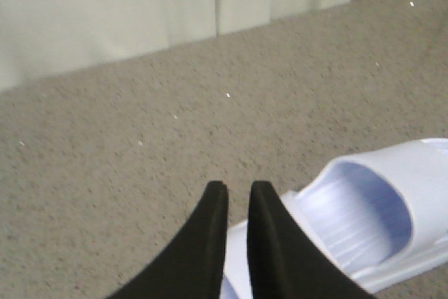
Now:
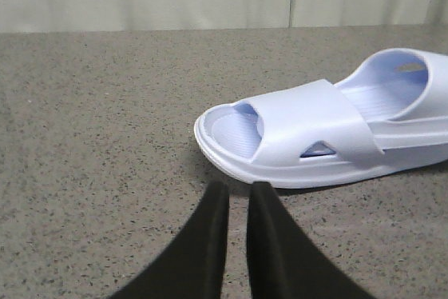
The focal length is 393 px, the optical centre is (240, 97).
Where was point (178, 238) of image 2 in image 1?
on the gripper
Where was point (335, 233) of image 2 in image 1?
out of view
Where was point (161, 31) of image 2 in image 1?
[65, 74]
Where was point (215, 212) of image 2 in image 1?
on the gripper
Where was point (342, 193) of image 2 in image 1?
out of view
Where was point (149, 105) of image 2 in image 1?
[88, 237]
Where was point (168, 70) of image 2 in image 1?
[95, 157]
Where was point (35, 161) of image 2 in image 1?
out of view
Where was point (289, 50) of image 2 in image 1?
[226, 83]
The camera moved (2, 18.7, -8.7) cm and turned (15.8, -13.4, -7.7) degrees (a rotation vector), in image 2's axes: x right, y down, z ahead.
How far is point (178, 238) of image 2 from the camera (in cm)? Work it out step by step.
Same point in image 1: it moves with the camera, so can't triangulate
Depth ≈ 8.1 cm
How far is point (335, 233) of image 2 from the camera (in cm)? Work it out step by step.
Same point in image 1: out of view, so can't triangulate
Depth ≈ 27.4 cm
